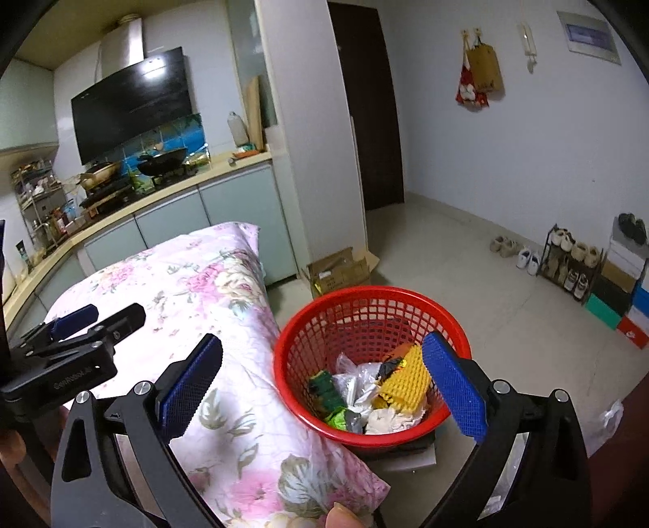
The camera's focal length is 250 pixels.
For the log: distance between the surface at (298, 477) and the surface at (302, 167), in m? roughly 1.008 metres
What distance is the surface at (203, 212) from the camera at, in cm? roughly 111.1 centimetres
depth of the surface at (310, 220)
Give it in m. roughly 1.096 metres
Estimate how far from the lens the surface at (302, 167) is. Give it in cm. roughly 96.8 centimetres
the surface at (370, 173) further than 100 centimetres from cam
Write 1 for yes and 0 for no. 1
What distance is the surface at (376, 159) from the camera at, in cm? roughly 208.9 centimetres
